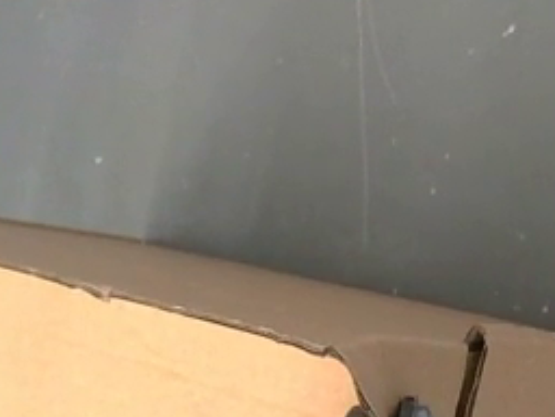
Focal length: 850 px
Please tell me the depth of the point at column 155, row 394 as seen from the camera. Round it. 0.20 m
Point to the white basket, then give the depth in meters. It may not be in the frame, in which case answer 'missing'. missing
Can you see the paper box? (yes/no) Yes
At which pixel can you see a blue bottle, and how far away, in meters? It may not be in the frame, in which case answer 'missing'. missing
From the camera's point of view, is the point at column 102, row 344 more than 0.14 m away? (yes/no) Yes
